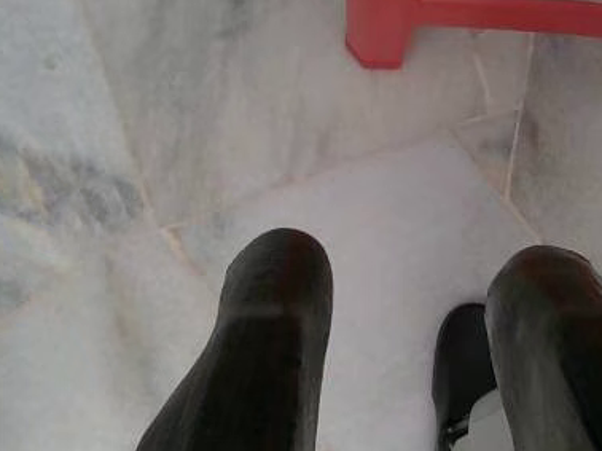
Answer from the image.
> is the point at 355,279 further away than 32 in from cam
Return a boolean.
False
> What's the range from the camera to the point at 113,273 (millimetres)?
Its depth is about 697 mm.
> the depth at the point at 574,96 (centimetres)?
About 62.5 cm from the camera.
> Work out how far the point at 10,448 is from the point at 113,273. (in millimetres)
Just about 219 mm.
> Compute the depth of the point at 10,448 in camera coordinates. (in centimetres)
The point at 10,448 sits about 70.7 cm away.
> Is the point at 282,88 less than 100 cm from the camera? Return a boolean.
True
